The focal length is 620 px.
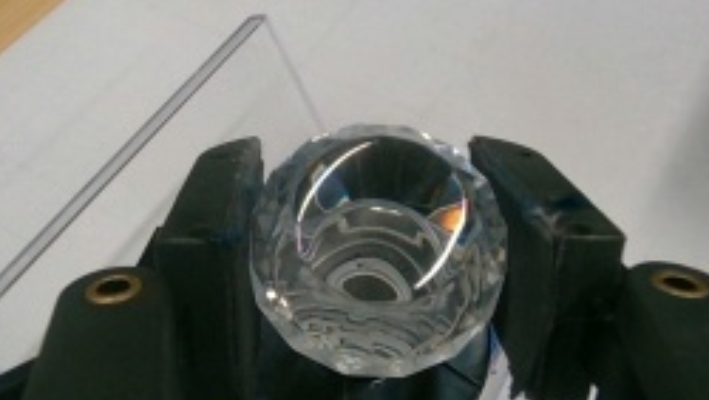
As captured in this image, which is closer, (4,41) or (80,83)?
(80,83)

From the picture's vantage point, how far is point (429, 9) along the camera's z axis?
1.141 ft

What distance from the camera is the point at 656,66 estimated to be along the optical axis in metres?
0.320

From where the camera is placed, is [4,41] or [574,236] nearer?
[574,236]

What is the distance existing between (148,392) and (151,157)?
212 millimetres

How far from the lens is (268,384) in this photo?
0.105 meters

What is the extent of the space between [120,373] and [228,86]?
0.216 m

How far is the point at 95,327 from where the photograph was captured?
6.8cm

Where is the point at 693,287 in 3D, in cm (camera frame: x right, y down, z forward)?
(4.3, 1.1, 7.8)

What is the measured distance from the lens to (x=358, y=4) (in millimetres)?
352

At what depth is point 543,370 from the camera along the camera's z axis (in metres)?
0.086

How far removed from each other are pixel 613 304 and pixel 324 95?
0.811 feet

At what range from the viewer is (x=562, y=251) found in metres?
0.079

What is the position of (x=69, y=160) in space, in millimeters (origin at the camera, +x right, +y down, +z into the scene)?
(-138, -19, 294)

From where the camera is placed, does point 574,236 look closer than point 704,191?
Yes

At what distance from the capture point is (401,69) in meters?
0.323

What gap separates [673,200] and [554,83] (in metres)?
0.081

